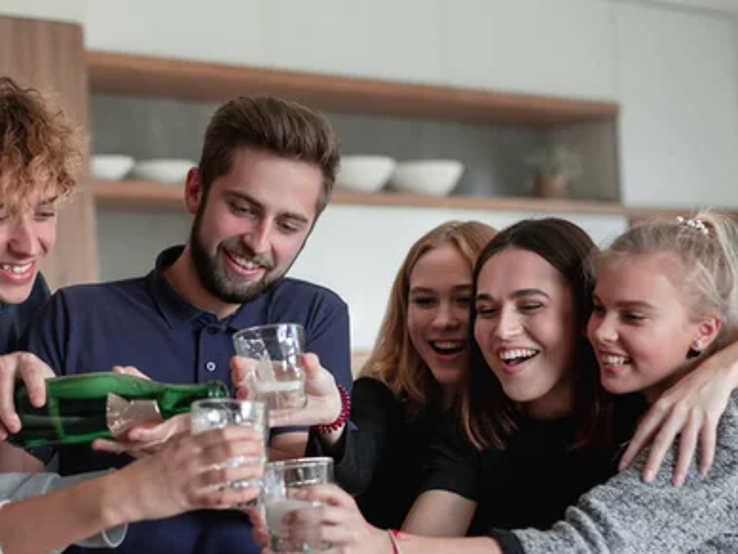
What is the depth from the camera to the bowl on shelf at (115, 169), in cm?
379.9
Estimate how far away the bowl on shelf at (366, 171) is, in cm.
427.0
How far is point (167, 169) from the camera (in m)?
3.878
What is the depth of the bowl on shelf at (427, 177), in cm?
438.3
